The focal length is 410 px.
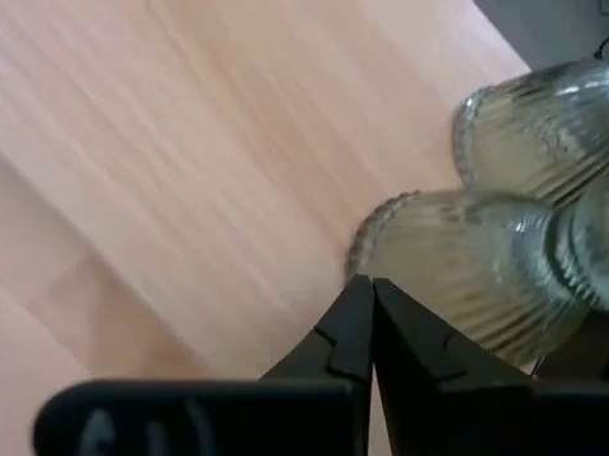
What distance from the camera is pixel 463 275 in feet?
0.418

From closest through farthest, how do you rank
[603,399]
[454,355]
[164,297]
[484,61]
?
[603,399] < [454,355] < [164,297] < [484,61]

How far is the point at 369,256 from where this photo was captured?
134mm

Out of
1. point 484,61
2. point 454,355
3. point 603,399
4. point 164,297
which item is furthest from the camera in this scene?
point 484,61

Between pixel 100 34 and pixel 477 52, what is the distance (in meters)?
0.153

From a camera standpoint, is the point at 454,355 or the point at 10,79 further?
the point at 10,79

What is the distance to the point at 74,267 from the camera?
0.789 feet

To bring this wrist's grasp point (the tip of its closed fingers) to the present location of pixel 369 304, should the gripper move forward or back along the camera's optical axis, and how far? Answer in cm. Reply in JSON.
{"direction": "back", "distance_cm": 2.1}

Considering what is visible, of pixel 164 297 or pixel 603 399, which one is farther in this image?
pixel 164 297

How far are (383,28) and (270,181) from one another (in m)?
0.088

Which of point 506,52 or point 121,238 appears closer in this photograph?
point 121,238

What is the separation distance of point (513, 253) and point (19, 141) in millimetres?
145

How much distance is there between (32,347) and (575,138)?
268mm

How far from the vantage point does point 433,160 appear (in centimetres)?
15.7

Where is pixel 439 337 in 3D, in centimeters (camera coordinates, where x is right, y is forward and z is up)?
(2.4, 7.0, -1.9)

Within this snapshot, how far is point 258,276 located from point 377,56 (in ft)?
0.332

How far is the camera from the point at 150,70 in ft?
0.427

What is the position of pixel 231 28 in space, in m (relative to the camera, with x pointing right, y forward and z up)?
(-0.025, 0.144, 0.069)

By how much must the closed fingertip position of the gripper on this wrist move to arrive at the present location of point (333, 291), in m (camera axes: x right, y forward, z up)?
(-0.010, 0.022, -0.002)

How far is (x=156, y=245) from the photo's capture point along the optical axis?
0.118m

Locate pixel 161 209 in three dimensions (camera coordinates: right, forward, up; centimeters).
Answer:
(-4.0, 12.1, 0.5)

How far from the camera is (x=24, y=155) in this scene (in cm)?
11.3

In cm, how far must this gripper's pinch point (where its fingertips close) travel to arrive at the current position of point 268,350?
3.5

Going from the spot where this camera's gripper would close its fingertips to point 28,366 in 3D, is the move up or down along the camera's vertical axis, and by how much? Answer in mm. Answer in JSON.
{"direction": "down", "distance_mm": 53}

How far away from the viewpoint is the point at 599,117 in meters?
0.130

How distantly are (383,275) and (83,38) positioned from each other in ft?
0.378

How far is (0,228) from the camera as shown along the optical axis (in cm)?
23.4
